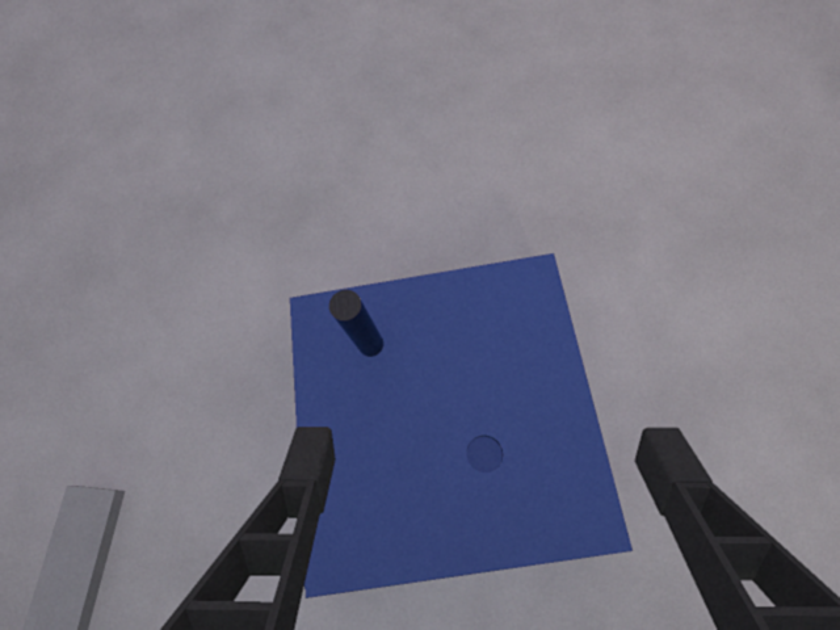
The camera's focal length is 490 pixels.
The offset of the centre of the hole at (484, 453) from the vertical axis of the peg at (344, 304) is 3 in.
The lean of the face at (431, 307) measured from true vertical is 90°.
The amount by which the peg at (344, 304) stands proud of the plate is 2 in.
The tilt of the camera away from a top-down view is 20°.
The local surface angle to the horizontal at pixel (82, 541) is 0°.
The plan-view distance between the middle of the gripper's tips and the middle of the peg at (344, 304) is 3 in.
